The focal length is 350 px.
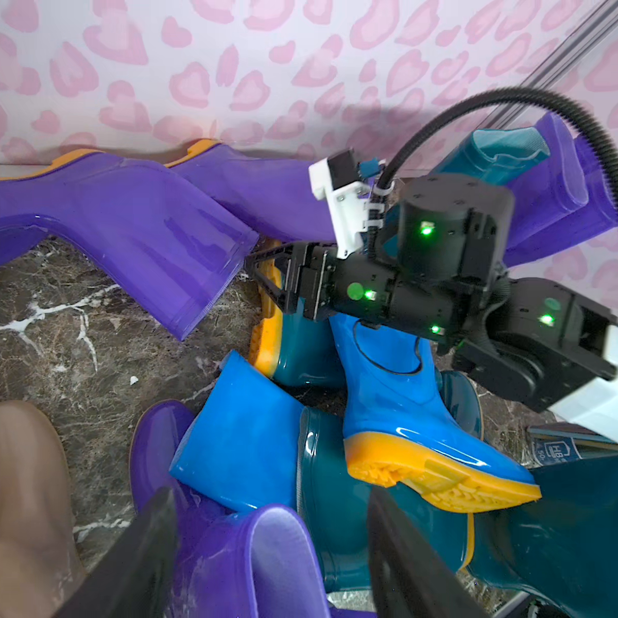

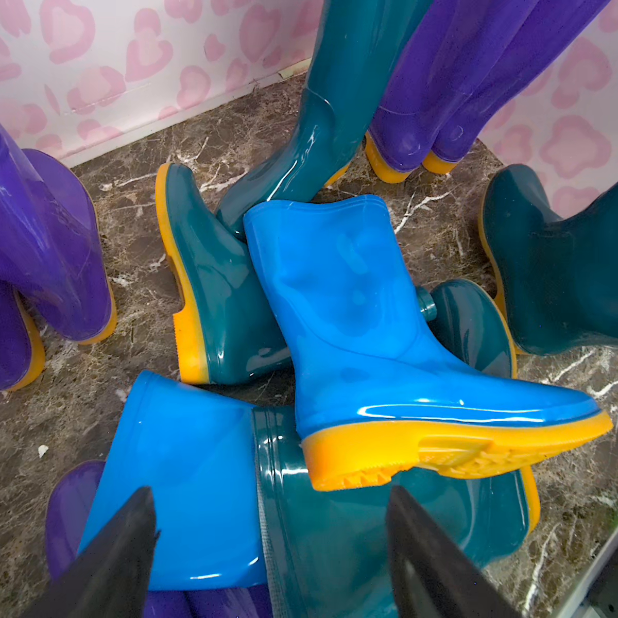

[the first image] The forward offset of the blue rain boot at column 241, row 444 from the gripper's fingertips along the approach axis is 8 in.
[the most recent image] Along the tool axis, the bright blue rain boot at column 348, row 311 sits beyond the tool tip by 8 in.
